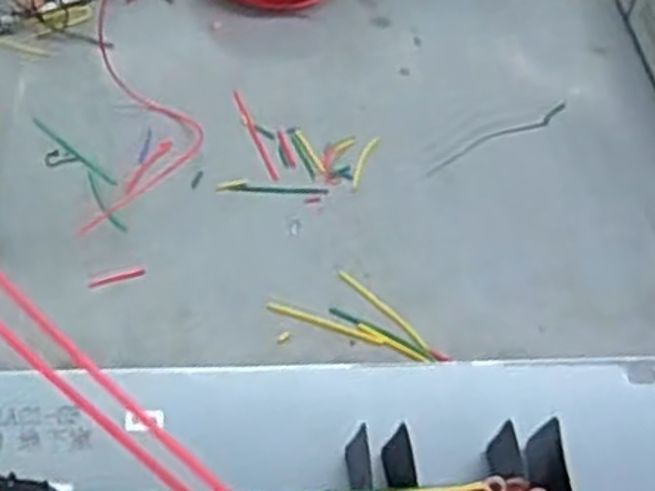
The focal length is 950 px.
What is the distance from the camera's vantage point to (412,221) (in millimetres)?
806

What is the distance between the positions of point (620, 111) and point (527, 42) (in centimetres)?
12.8

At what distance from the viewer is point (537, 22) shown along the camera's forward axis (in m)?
1.03

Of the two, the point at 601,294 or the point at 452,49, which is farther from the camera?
the point at 452,49

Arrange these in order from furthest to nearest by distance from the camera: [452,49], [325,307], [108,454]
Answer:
1. [452,49]
2. [325,307]
3. [108,454]

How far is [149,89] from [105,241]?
20.9 cm

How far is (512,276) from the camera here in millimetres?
781

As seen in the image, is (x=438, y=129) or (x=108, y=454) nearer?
(x=108, y=454)

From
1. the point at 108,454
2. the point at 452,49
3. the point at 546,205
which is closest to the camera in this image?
the point at 108,454

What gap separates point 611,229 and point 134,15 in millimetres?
528

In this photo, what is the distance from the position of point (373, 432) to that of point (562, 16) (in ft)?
2.06

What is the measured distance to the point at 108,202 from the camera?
785mm

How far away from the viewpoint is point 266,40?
0.99 m

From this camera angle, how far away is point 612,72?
98.8 centimetres

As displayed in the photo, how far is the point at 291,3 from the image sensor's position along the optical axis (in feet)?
3.38

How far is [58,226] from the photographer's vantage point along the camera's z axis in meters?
0.76

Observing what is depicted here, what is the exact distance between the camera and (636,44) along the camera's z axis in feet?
3.34

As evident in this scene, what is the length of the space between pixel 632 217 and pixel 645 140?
0.11 meters

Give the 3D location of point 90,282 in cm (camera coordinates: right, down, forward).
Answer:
(-18.2, 2.8, 72.0)

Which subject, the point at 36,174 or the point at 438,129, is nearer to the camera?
the point at 36,174

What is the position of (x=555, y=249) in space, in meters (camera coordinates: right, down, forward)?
(0.188, 0.003, 0.806)

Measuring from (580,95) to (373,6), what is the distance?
0.24 m

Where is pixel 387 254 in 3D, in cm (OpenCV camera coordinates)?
(4.7, 0.7, 77.4)
